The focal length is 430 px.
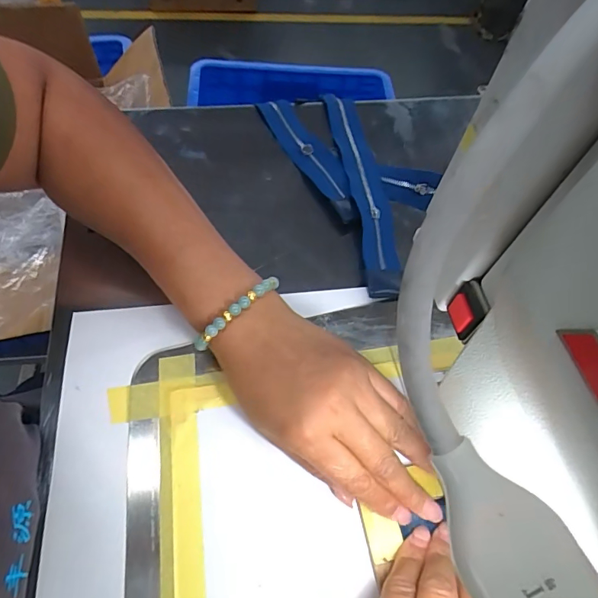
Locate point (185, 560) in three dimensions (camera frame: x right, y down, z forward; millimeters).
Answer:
(-64, 148, 243)

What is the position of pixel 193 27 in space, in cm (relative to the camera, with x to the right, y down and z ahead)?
(-53.0, -136.3, 215.4)

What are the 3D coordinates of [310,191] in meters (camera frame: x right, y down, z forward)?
(0.011, -0.096, 0.387)

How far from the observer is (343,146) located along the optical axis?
41.1 centimetres

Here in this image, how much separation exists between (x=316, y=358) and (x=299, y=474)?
80mm

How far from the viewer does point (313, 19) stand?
7.042ft

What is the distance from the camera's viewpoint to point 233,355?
26.2 centimetres

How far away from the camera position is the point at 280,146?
1.350 ft

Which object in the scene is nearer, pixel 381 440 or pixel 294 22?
pixel 381 440

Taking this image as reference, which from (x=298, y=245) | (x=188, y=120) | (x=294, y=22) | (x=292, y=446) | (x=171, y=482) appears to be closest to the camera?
(x=292, y=446)

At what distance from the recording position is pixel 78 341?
0.30 meters

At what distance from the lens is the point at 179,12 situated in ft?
6.79

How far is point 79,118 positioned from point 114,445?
213 millimetres

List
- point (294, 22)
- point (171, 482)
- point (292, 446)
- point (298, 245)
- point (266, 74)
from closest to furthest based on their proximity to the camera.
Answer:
point (292, 446) → point (171, 482) → point (298, 245) → point (266, 74) → point (294, 22)

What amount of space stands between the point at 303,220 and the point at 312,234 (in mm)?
17

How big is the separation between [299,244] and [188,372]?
0.14 meters

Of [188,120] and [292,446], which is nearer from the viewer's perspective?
[292,446]

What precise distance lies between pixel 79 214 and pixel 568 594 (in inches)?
12.72

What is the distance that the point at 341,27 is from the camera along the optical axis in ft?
7.09

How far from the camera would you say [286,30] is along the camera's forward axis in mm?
2195

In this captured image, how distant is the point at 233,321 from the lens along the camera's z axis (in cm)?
26.0

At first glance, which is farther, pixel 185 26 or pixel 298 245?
pixel 185 26

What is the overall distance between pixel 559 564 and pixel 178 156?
393 mm
